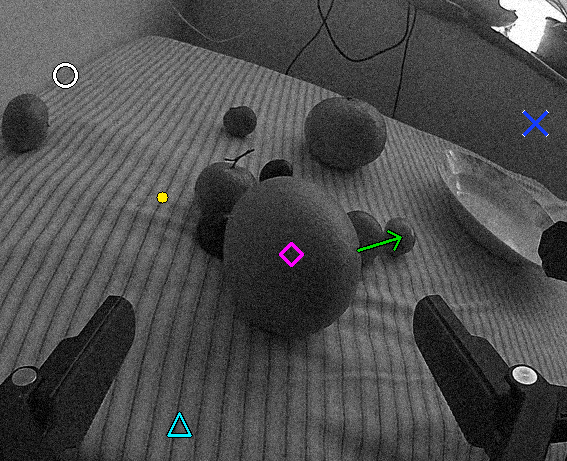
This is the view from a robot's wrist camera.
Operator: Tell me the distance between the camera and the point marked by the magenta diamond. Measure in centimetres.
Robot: 14.9
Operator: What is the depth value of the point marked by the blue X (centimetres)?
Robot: 61.9
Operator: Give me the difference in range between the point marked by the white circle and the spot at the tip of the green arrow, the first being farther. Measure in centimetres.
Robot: 4.7
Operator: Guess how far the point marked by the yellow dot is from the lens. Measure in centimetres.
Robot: 21.4
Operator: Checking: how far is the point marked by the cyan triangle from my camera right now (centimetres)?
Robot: 12.7
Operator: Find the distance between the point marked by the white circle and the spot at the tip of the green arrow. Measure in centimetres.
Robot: 32.8
